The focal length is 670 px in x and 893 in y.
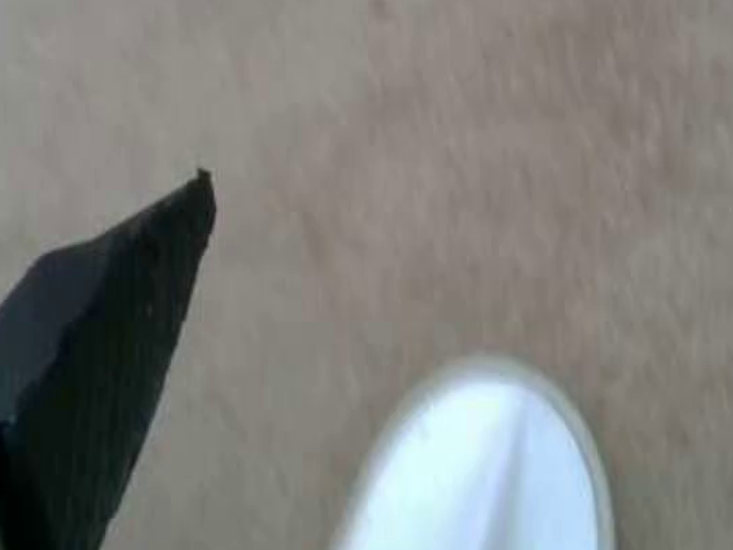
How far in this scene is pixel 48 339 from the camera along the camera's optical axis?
0.09 meters

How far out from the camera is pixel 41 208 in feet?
1.50

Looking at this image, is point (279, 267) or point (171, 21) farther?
point (171, 21)

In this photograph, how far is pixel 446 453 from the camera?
27.7cm

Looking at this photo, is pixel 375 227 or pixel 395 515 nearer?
pixel 395 515

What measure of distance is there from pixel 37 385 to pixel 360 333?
10.50 inches

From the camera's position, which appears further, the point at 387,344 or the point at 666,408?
the point at 387,344

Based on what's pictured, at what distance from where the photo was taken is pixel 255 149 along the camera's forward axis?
0.42 meters

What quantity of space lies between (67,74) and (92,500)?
1.559ft

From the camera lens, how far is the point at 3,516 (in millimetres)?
80

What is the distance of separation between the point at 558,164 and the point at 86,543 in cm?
29.9

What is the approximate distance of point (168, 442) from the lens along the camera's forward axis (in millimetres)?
355

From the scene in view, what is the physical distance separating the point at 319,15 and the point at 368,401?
21.9 cm

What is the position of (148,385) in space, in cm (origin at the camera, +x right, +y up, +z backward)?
(-3.3, -1.2, -10.5)

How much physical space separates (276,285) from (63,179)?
0.18m

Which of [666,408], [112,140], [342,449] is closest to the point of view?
[666,408]

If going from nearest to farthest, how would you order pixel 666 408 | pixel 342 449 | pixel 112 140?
1. pixel 666 408
2. pixel 342 449
3. pixel 112 140

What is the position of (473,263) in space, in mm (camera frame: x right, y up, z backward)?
(56, 5, -339)

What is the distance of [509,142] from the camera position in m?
0.36

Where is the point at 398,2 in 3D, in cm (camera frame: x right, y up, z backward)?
(2.2, 13.7, -43.2)

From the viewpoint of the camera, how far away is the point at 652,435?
278 mm

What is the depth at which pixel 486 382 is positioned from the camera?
0.933ft

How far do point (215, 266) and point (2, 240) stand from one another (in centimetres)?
16.3
